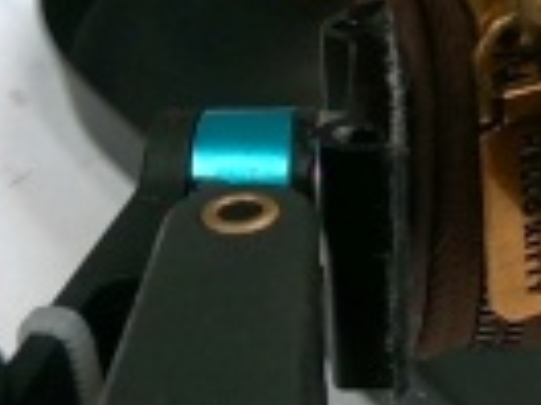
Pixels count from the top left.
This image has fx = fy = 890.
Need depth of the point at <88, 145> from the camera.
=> About 25.2 cm from the camera.
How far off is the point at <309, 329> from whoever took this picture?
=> 6.4 cm.
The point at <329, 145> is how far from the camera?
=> The depth is 8.5 cm.
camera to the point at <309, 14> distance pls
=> It's roughly 28.0 cm from the lens.
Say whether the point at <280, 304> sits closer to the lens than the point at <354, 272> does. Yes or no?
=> yes
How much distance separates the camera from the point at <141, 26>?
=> Maybe 28.2 cm.
